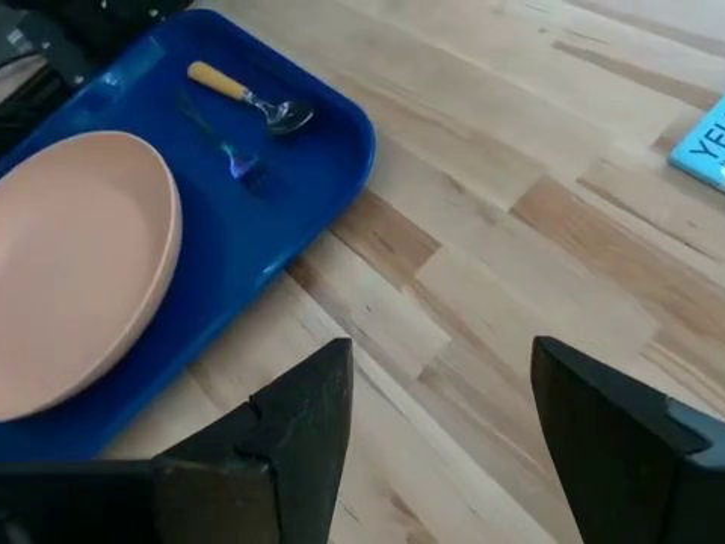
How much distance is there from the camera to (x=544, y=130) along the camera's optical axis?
13.53 inches

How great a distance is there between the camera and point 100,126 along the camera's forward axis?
52.7 cm

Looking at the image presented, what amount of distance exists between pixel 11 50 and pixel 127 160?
378 mm

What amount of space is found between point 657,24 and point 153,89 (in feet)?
1.540

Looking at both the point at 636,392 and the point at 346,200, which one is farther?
the point at 346,200

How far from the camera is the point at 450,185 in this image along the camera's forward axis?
353mm

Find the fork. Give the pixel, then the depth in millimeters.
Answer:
[230, 148], 444 millimeters

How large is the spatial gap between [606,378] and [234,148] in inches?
16.36

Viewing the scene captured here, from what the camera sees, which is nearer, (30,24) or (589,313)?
(589,313)

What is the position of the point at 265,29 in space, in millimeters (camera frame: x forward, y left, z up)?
(511, 99, 248)

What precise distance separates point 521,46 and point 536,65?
26 millimetres

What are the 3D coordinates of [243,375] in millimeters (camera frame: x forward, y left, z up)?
(348, 81, -72)

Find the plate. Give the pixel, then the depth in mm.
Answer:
[46, 272], 454 mm

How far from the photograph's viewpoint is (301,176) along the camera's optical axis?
40.4cm

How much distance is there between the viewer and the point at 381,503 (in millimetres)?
280

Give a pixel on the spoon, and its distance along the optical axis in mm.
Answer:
(249,94), 459 mm

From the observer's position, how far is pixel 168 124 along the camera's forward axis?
0.492 m

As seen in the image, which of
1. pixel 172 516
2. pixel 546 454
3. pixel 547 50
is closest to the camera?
pixel 172 516

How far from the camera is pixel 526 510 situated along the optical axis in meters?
0.252

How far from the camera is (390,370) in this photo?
0.311 metres
